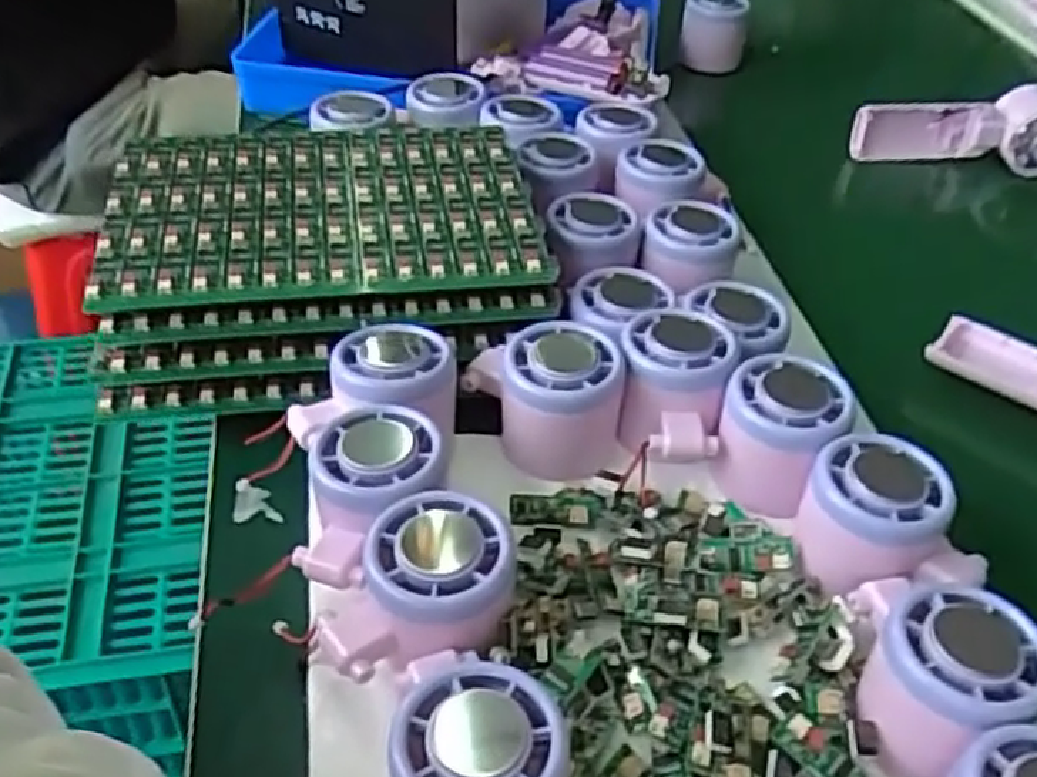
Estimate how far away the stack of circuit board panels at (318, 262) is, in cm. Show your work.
Edges: (83, 294), (553, 257)
Physical span ~ 25.7 cm
Span in pixels = sqrt((553 - 83)**2 + (294 - 257)**2) = 471 px
Focal length ~ 980 px
Distance = focal length * physical span / span in pixels = 980 * 25.7 / 471 = 53.5 cm
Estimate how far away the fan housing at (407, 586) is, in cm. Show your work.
Edges: (317, 618), (503, 616)
Physical span ~ 7.1 cm
Span in pixels = sqrt((503 - 317)**2 + (618 - 616)**2) = 186 px
Distance = focal length * physical span / span in pixels = 980 * 7.1 / 186 = 37.4 cm
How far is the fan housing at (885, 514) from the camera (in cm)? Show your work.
Edges: (794, 517), (953, 517)
Physical span ~ 6.6 cm
Span in pixels = 953 - 794 = 159 px
Distance = focal length * physical span / span in pixels = 980 * 6.6 / 159 = 40.7 cm
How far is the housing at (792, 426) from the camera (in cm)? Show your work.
Edges: (784, 353), (784, 518)
Physical span ~ 7.6 cm
Span in pixels = 518 - 353 = 165 px
Distance = focal length * physical span / span in pixels = 980 * 7.6 / 165 = 45.1 cm
